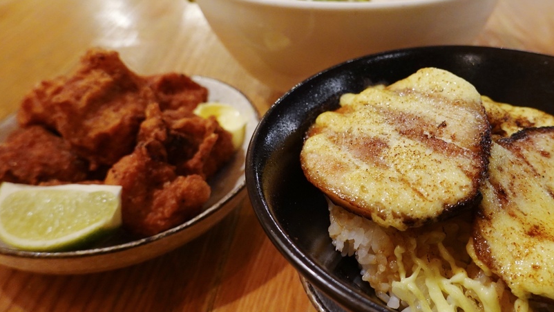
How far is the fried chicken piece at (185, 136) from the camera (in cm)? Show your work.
Edge pixels: (139, 130), (232, 156)
Physical size ~ 5.1 cm
Apparent size = sqrt((232 - 139)**2 + (156 - 130)**2) = 97 px
Focal length ~ 510 px
Depth = focal length * physical size / apparent size = 510 * 5.1 / 97 = 26.8 cm
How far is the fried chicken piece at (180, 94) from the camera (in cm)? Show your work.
Edge pixels: (151, 91), (208, 92)
Physical size ~ 3.4 cm
Apparent size = sqrt((208 - 151)**2 + (92 - 91)**2) = 57 px
Depth = focal length * physical size / apparent size = 510 * 3.4 / 57 = 30.4 cm
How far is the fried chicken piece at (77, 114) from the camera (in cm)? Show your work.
Edge pixels: (27, 93), (132, 148)
Physical size ~ 6.3 cm
Apparent size = sqrt((132 - 27)**2 + (148 - 93)**2) = 119 px
Depth = focal length * physical size / apparent size = 510 * 6.3 / 119 = 27.0 cm
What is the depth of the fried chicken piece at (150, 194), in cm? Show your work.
Edge pixels: (130, 232), (201, 175)
Physical size ~ 4.3 cm
Apparent size = sqrt((201 - 130)**2 + (232 - 175)**2) = 91 px
Depth = focal length * physical size / apparent size = 510 * 4.3 / 91 = 24.1 cm
